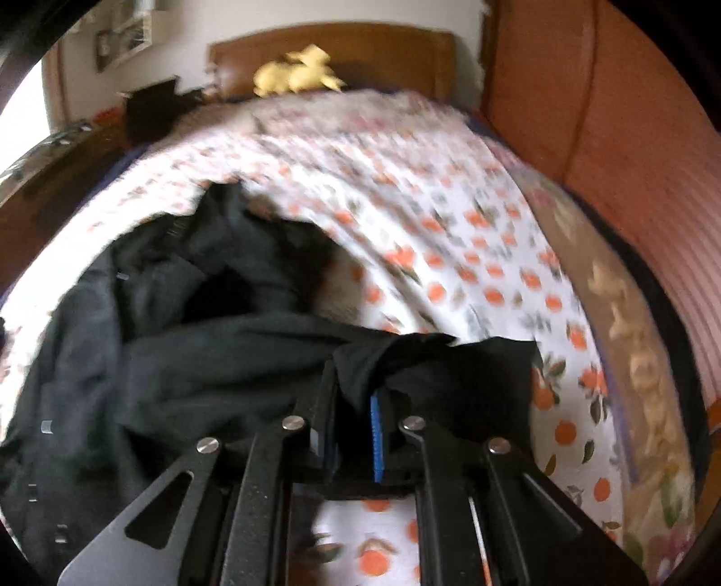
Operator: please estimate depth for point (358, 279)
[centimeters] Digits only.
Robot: 30.3
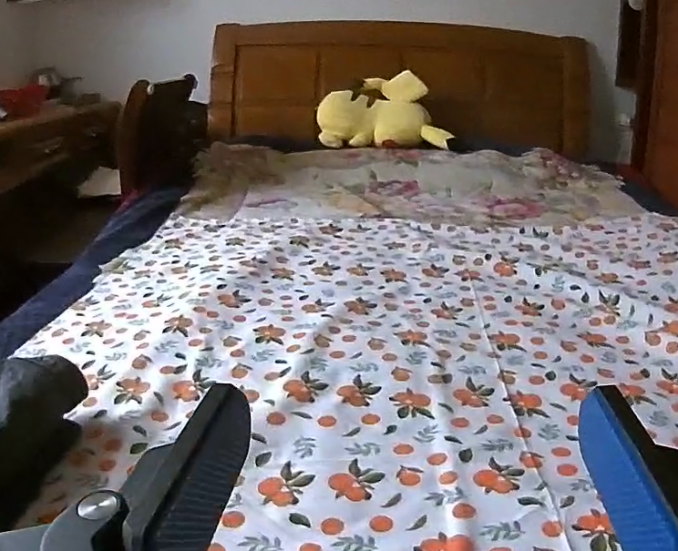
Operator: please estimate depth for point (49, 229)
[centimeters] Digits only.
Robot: 156.2
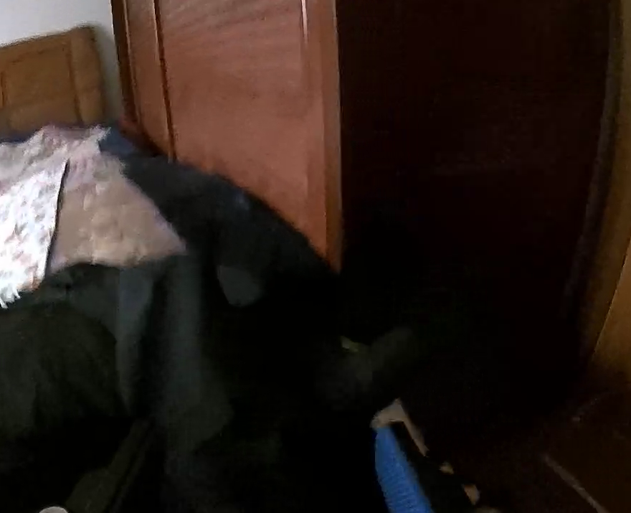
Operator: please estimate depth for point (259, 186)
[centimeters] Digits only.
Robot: 62.3
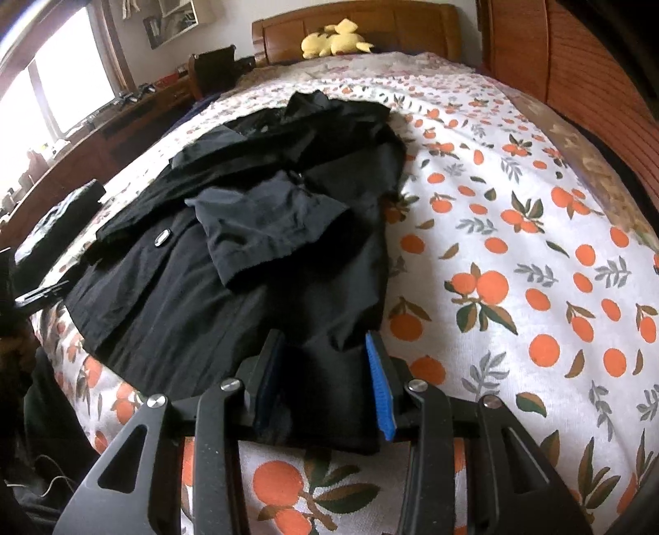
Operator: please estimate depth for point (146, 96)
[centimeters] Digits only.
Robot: 105.9
